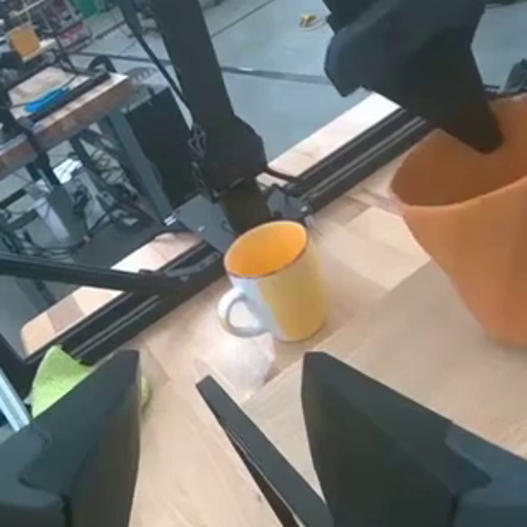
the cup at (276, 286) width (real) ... 9.1 centimeters
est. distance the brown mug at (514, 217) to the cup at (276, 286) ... 29.9 centimeters
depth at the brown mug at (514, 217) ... 22.7 centimeters
